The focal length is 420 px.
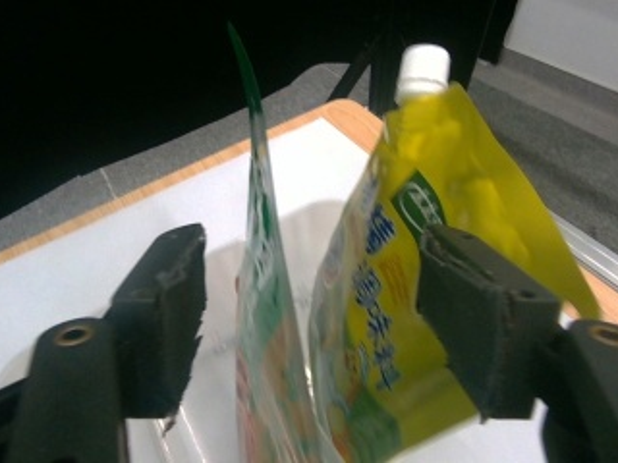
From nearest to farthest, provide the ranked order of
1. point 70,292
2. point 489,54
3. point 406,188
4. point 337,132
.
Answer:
point 406,188 < point 70,292 < point 337,132 < point 489,54

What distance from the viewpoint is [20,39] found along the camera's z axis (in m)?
0.893

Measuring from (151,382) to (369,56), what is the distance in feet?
4.722

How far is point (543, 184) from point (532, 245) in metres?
1.345

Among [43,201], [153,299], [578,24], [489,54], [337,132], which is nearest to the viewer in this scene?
[153,299]

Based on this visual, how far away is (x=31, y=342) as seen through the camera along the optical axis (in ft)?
1.071

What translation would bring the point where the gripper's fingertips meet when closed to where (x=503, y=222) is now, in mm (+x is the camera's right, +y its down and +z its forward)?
(55, -9, 12)

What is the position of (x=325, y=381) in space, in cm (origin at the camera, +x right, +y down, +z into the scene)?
(0.9, 8.3, 23.5)

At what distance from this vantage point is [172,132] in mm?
1316

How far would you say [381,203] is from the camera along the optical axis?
18.8 centimetres

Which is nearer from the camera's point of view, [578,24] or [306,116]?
[306,116]

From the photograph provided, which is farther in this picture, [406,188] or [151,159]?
[151,159]

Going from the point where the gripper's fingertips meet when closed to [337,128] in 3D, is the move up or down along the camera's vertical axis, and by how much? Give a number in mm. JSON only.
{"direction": "up", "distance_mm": 126}

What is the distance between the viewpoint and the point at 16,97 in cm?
96.5

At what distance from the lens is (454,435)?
27.1 centimetres

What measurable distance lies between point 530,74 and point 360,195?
1685mm

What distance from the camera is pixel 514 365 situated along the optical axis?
7.3 centimetres

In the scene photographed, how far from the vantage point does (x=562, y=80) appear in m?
1.526

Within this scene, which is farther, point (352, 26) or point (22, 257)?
point (352, 26)

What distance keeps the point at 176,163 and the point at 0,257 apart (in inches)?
39.88

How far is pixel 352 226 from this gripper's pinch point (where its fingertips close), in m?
0.113

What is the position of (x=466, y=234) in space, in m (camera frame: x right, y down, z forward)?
(0.034, 0.001, 0.095)

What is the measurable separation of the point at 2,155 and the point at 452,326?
128.0cm

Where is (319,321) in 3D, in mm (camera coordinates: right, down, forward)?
(6, 55, 257)

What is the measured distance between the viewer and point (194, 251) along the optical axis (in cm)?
8.5

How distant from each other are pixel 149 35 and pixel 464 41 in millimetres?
845

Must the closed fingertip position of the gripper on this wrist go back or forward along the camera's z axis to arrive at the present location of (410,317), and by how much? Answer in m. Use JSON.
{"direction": "forward", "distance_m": 0.052}
